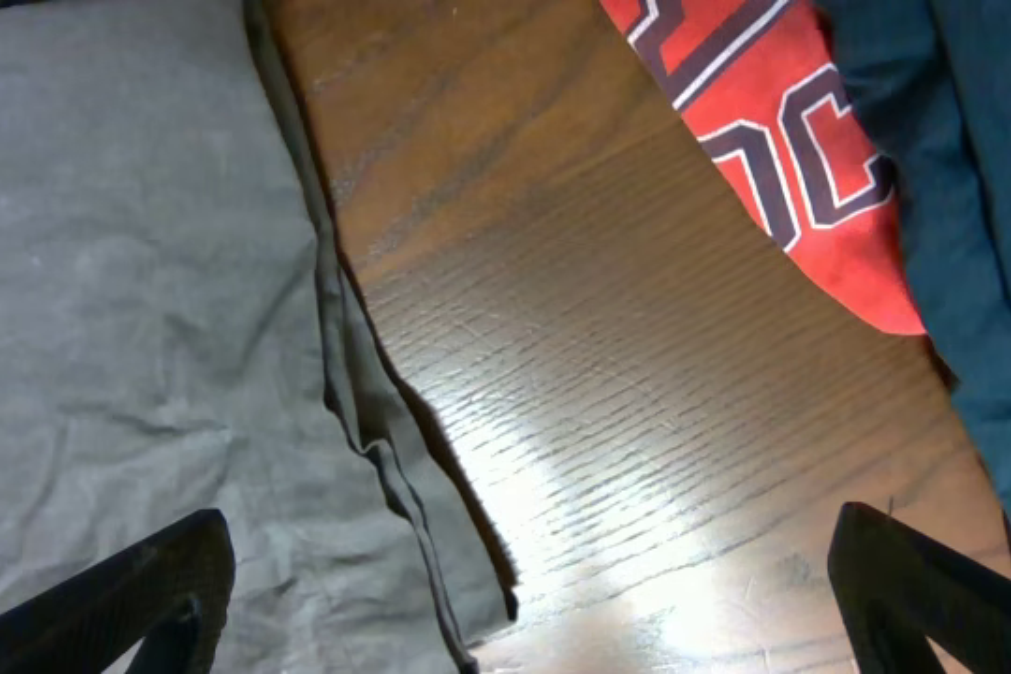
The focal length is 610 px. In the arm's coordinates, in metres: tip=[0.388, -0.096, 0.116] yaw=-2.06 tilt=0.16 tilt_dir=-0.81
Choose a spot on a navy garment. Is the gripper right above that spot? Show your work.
Navy garment: pixel (987, 81)
Where the gripper would land: (510, 334)
Offset right in the picture ≈ 0.124 m
Offset up in the picture ≈ 0.081 m
Picture right, in the arm's axes = (cos(yaw), sin(yaw)) = (cos(-2.06), sin(-2.06)) = (-0.470, -0.883)
Picture up, in the arm's axes = (-sin(yaw), cos(yaw)) = (0.883, -0.470)
Move = offset right × picture right + offset up × picture up = 0.124 × (-0.470, -0.883) + 0.081 × (0.883, -0.470) = (0.013, -0.148) m
New position = tip + move = (0.388, -0.096) + (0.013, -0.148) = (0.401, -0.244) m
Distance to move = √(0.013² + (-0.148)²) = 0.149 m
Lined up (within 0.02 m)? 0.149 ≥ 0.02, so no
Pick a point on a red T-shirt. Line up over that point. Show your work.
Red T-shirt: pixel (732, 53)
Where the gripper would land: (510, 334)
Offset right in the picture ≈ 0.066 m
Offset up in the picture ≈ 0.091 m
Picture right, in the arm's axes = (cos(yaw), sin(yaw)) = (cos(-2.06), sin(-2.06)) = (-0.470, -0.883)
Picture up, in the arm's axes = (-sin(yaw), cos(yaw)) = (0.883, -0.470)
Move = offset right × picture right + offset up × picture up = 0.066 × (-0.470, -0.883) + 0.091 × (0.883, -0.470) = (0.049, -0.101) m
New position = tip + move = (0.388, -0.096) + (0.049, -0.101) = (0.437, -0.197) m
Distance to move = √(0.049² + (-0.101)²) = 0.112 m
Already lined up (within 0.02 m)? 0.112 ≥ 0.02, so no
